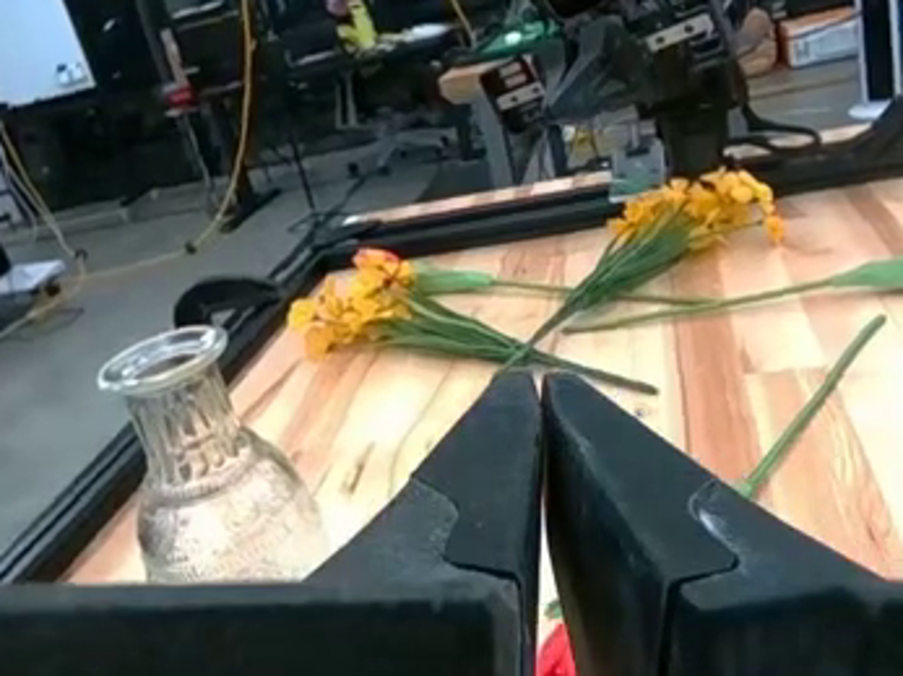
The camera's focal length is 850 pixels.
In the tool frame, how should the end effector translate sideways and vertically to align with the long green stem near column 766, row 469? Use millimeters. Right by 130 mm; down by 163 mm.
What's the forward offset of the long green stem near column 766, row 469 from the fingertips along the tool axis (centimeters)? 23.5 cm.
